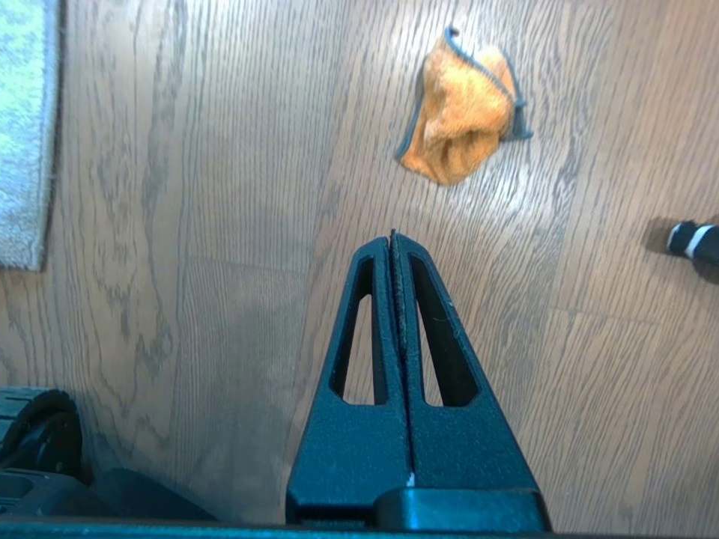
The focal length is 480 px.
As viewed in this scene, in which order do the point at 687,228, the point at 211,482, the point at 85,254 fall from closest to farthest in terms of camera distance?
the point at 687,228 < the point at 85,254 < the point at 211,482

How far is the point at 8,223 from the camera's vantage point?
1.542 feet

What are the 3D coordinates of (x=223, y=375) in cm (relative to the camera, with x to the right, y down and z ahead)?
(-14.9, 11.5, 52.0)

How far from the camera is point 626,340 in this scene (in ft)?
1.661

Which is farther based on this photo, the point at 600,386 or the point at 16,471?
the point at 600,386

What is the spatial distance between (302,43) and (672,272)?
0.435 m

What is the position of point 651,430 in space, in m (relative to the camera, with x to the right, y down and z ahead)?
(0.315, 0.174, 0.523)

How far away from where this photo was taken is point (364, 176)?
1.585ft

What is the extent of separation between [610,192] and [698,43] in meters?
0.162

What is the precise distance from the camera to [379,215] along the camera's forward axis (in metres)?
0.490

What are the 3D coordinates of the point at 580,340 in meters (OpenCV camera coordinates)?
(0.232, 0.075, 0.509)

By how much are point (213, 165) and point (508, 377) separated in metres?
0.380

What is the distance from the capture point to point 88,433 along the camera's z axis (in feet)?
1.747

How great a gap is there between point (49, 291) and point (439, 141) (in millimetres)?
431

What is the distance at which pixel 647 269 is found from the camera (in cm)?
49.2

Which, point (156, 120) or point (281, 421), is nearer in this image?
point (156, 120)

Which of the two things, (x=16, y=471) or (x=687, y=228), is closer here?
(x=16, y=471)

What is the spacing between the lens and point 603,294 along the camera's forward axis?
19.65 inches

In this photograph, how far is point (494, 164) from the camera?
0.479m

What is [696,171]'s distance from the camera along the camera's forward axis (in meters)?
0.475

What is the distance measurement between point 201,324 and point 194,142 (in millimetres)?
189

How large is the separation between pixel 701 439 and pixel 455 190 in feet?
1.258

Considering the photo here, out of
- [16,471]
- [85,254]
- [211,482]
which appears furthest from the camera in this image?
[211,482]
